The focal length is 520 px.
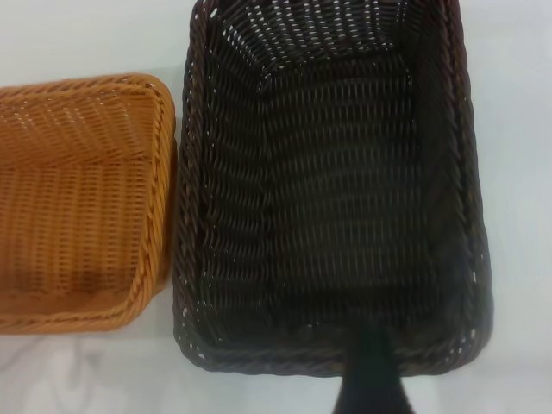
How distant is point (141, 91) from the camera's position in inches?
15.84

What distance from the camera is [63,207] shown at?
489mm

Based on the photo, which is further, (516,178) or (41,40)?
(41,40)

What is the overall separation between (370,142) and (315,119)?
0.051 m

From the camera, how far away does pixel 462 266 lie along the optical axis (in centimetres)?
29.3

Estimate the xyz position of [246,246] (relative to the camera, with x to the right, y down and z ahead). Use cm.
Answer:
(-1.9, 2.6, 40.3)

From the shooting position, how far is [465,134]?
0.312m

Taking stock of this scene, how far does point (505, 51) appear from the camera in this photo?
1.407ft

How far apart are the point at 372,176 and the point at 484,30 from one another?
0.158 m

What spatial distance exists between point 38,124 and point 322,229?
0.876 feet

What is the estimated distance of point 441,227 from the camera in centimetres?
34.2

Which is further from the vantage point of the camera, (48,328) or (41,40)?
(41,40)

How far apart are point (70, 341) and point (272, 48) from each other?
0.303 meters

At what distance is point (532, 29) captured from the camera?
42.9cm

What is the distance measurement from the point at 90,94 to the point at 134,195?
9.6 centimetres

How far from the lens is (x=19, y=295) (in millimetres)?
471

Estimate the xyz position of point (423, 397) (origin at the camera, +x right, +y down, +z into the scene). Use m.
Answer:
(0.106, 0.129, 0.369)

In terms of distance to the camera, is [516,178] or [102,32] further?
[102,32]

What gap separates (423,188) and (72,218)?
309 mm

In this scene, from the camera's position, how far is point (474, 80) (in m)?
0.428

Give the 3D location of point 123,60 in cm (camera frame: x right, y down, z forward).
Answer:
(-14.5, -14.9, 52.0)
